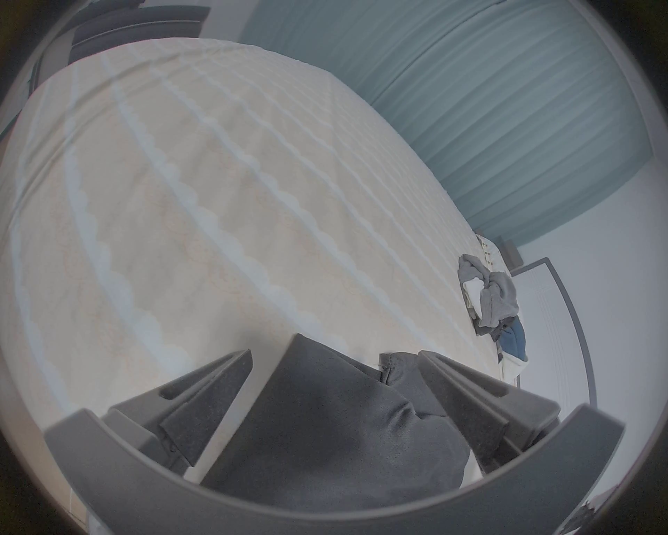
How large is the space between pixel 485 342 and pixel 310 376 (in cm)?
55.5

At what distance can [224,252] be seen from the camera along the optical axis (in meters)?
0.119

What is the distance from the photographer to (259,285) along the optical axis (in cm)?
12.6

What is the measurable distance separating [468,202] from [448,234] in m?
1.098

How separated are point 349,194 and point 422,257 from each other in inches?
6.92

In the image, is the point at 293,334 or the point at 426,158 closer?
the point at 293,334

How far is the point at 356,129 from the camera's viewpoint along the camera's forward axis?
1.357 ft

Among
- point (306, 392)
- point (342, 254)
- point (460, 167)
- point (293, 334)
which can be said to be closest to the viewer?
point (306, 392)

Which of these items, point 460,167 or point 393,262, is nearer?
point 393,262

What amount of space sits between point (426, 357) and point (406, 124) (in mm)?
1553

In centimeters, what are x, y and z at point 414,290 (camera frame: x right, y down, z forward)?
(11.8, 3.3, 24.6)

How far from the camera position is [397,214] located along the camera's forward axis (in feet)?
1.028

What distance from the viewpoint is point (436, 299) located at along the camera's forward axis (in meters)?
0.282

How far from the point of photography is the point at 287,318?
0.420ft

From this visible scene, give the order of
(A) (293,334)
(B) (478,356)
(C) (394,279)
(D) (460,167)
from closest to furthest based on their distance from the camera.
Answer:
(A) (293,334) < (C) (394,279) < (B) (478,356) < (D) (460,167)

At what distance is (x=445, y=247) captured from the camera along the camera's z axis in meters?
0.426

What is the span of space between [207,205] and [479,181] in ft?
5.454

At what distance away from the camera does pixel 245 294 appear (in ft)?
0.384

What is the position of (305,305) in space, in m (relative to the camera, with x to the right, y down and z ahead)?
(-0.022, 0.030, 0.141)

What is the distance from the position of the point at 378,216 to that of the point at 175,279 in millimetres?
256

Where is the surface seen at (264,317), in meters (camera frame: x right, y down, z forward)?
(-0.047, 0.034, 0.119)

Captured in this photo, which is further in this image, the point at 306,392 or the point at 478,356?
the point at 478,356

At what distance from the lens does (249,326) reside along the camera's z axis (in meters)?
0.110
